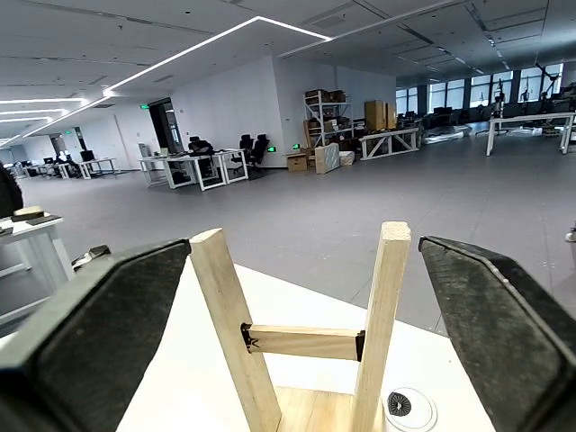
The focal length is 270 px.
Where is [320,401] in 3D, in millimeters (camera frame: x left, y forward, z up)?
(-24, 266, -167)

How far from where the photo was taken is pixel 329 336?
0.171 metres

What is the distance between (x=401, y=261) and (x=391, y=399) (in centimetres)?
23.2

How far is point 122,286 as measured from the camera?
0.064m

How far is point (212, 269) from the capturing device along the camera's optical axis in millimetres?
171

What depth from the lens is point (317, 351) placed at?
177 mm

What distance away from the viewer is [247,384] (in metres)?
0.200

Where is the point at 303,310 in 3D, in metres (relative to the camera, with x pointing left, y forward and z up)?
(-0.013, 0.449, -0.132)

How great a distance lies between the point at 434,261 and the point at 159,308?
8.3cm

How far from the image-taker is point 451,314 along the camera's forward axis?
3.11 inches

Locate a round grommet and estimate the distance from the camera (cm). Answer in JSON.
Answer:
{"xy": [400, 406], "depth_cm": 28.4}

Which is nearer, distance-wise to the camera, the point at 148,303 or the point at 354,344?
the point at 148,303

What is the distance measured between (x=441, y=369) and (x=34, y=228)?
1.673 m

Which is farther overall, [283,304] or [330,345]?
[283,304]

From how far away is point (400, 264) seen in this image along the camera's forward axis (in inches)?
5.45

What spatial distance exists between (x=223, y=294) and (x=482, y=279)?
14.8 cm

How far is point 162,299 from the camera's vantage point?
0.078 m

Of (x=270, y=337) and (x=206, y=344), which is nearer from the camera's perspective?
(x=270, y=337)
